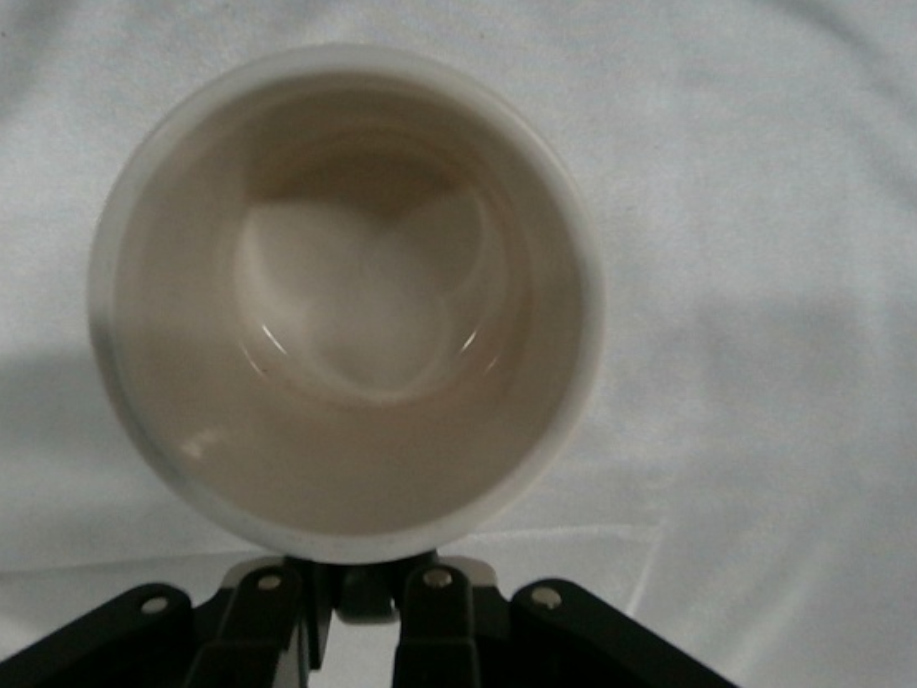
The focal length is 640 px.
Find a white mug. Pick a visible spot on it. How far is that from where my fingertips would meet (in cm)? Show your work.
Where the fingertips would meet: pixel (369, 526), depth ≈ 16.4 cm
White mug: pixel (347, 289), depth ≈ 18.7 cm
Forward = object depth - fingertip depth = 18.7 - 16.4 = 2.3 cm
Right of the fingertips ≈ -0.8 cm
Down from the fingertips ≈ -6.1 cm
Straight-line distance = sqrt(forward^2 + right^2 + down^2) = sqrt(2.3^2 + (-0.8)^2 + (-6.1)^2) = 6.6 cm
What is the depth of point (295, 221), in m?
0.183
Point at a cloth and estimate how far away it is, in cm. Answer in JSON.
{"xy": [723, 57], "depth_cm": 21.1}
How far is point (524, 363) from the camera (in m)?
0.183
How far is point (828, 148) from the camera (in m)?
0.210
